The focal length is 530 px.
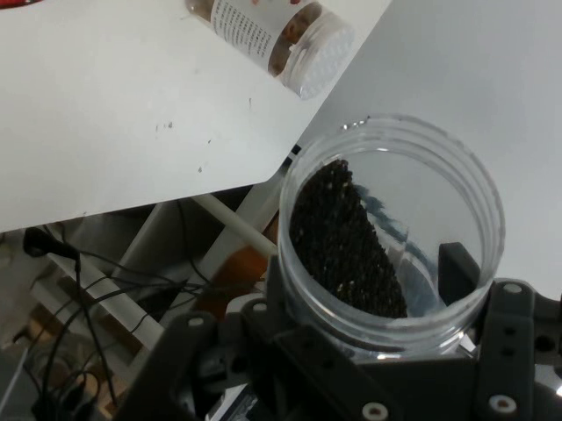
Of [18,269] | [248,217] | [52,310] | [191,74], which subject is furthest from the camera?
[52,310]

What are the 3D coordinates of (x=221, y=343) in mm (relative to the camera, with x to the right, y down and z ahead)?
(-15, 34, 137)

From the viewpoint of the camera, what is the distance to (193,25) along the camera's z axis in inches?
17.45

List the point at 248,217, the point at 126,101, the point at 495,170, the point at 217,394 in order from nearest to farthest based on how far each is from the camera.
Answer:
1. the point at 217,394
2. the point at 126,101
3. the point at 495,170
4. the point at 248,217

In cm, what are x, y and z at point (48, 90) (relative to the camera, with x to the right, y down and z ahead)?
(-15.6, -8.0, 36.0)

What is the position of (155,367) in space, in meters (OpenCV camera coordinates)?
(-0.028, 0.035, 0.117)

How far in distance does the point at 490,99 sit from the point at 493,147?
0.333 ft

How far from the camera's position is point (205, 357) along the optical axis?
0.132m

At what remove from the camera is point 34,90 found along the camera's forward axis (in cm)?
35.0

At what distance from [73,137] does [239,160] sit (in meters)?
0.335

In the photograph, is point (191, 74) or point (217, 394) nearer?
point (217, 394)

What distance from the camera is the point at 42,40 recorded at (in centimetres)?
32.8

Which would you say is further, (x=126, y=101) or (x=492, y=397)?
(x=126, y=101)

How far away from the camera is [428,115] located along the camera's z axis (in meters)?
1.066

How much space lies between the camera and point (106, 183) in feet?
1.623

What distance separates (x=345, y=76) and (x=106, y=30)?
2.706ft

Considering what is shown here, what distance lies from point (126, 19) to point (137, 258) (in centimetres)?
120.0

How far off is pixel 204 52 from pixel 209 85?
0.051 m

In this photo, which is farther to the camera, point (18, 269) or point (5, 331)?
point (5, 331)

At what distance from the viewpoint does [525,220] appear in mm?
1058

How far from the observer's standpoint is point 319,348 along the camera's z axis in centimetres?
11.2

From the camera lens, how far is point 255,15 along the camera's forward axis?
0.381m

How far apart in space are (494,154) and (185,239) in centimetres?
75.9
